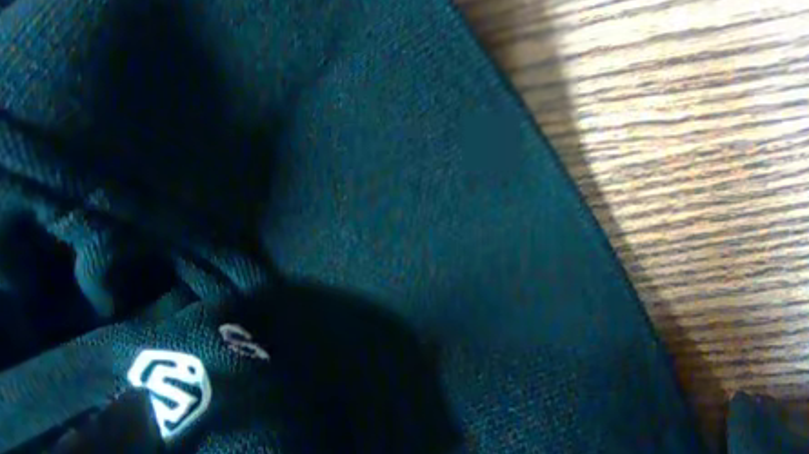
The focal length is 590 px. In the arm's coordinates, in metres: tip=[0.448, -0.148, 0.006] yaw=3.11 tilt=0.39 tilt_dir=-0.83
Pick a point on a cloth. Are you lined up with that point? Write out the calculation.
Cloth: at (300, 207)
Spot straight below the gripper: (469, 396)
Offset right in the image ≈ -0.031 m
Offset up in the image ≈ 0.032 m
Image right, in the arm's axes = (cos(yaw), sin(yaw)) = (cos(3.11), sin(3.11)) = (-1.000, 0.032)
Image up, in the arm's axes = (-sin(yaw), cos(yaw)) = (-0.032, -1.000)
Move = offset right × image right + offset up × image up = -0.031 × (-1.000, 0.032) + 0.032 × (-0.032, -1.000) = (0.030, -0.033) m
Goal = tip + move = (0.448, -0.148) + (0.030, -0.033) = (0.478, -0.181) m
Length of the move = √(0.030² + (-0.033)²) = 0.045 m
Lined up (within 0.02 m)? 0.045 ≥ 0.02, so no
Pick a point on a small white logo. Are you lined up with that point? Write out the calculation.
Small white logo: at (168, 389)
Spot straight below the gripper: (469, 396)
Offset right in the image ≈ -0.046 m
Offset up in the image ≈ 0.004 m
Image right, in the arm's axes = (cos(yaw), sin(yaw)) = (cos(3.11), sin(3.11)) = (-1.000, 0.032)
Image up, in the arm's axes = (-sin(yaw), cos(yaw)) = (-0.032, -1.000)
Move = offset right × image right + offset up × image up = -0.046 × (-1.000, 0.032) + 0.004 × (-0.032, -1.000) = (0.046, -0.005) m
Goal = tip + move = (0.448, -0.148) + (0.046, -0.005) = (0.494, -0.153) m
Length of the move = √(0.046² + (-0.005)²) = 0.046 m
Lined up (within 0.02 m)? 0.046 ≥ 0.02, so no
